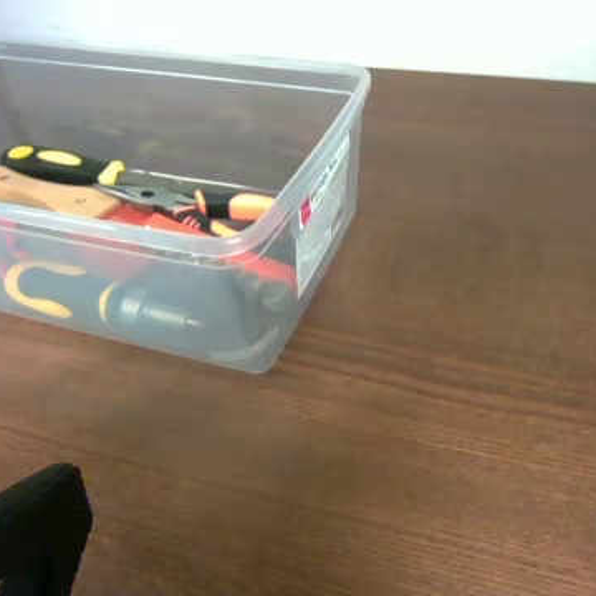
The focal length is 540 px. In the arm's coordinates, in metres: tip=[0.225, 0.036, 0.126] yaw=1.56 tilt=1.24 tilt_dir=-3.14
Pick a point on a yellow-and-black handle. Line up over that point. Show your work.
Yellow-and-black handle: pixel (50, 164)
Going straight down, the gripper lands: below the image
Offset right in the image ~ -0.232 m
Offset up in the image ~ 0.318 m
Image right, in the arm's axes = (cos(yaw), sin(yaw)) = (cos(1.56), sin(1.56)) = (0.011, 1.000)
Image up, in the arm's axes = (-sin(yaw), cos(yaw)) = (-1.000, 0.011)
Move = offset right * image right + offset up * image up = -0.232 * (0.011, 1.000) + 0.318 * (-1.000, 0.011) = (-0.321, -0.229) m
Goal = tip + move = (0.225, 0.036) + (-0.321, -0.229) = (-0.096, -0.193) m
Length of the move = sqrt((-0.321)**2 + (-0.229)**2) = 0.394 m
Lined up to begin with (within 0.02 m)? 0.394 >= 0.02, so no
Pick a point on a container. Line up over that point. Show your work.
Container: pixel (239, 123)
Going straight down, the gripper lands: below the image
Offset right in the image ~ -0.081 m
Offset up in the image ~ 0.314 m
Image right, in the arm's axes = (cos(yaw), sin(yaw)) = (cos(1.56), sin(1.56)) = (0.011, 1.000)
Image up, in the arm's axes = (-sin(yaw), cos(yaw)) = (-1.000, 0.011)
Move = offset right * image right + offset up * image up = -0.081 * (0.011, 1.000) + 0.314 * (-1.000, 0.011) = (-0.315, -0.078) m
Goal = tip + move = (0.225, 0.036) + (-0.315, -0.078) = (-0.090, -0.042) m
Length of the move = sqrt((-0.315)**2 + (-0.078)**2) = 0.325 m
Lined up to begin with (within 0.02 m)? 0.325 >= 0.02, so no
